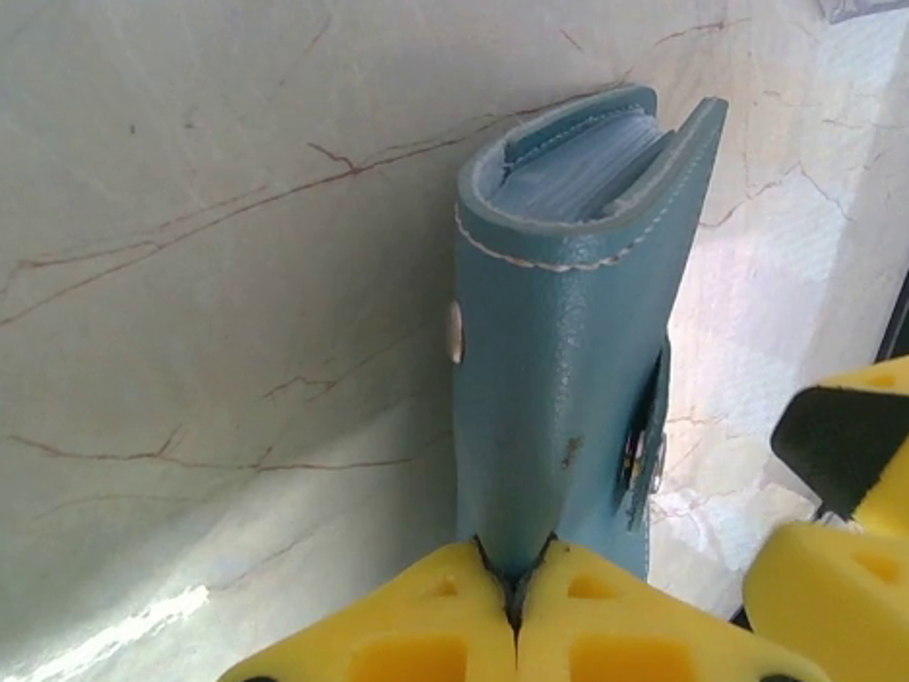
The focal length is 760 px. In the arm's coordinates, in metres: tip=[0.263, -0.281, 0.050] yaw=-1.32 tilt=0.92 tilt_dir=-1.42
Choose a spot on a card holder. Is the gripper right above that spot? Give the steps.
Card holder: at (563, 343)
Spot straight below the gripper: (337, 481)
Offset right in the image ≈ 0.003 m
Offset up in the image ≈ 0.035 m
Image right, in the arm's axes = (cos(yaw), sin(yaw)) = (cos(-1.32), sin(-1.32)) = (0.248, -0.969)
Image up, in the arm's axes = (-sin(yaw), cos(yaw)) = (0.969, 0.248)
Move = offset right × image right + offset up × image up = 0.003 × (0.248, -0.969) + 0.035 × (0.969, 0.248) = (0.035, 0.006) m
New position = tip + move = (0.263, -0.281) + (0.035, 0.006) = (0.298, -0.275) m
Length of the move = √(0.035² + 0.006²) = 0.036 m
Lined up (within 0.02 m)? 0.036 ≥ 0.02, so no
